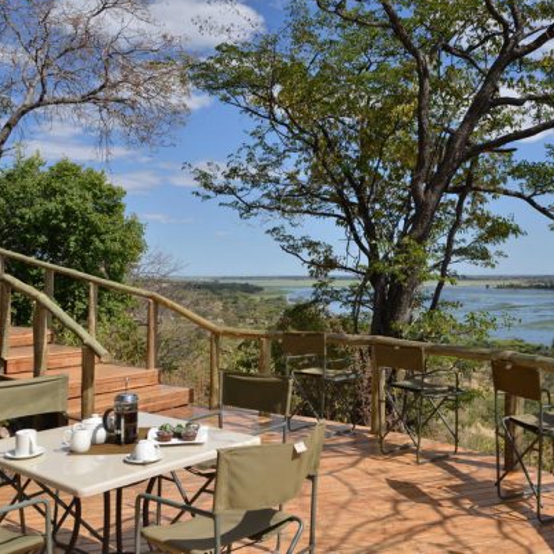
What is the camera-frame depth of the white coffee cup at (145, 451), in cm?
292.8
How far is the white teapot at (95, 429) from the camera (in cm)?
325.8
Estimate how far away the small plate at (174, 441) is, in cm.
325.4
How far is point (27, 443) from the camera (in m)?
2.990
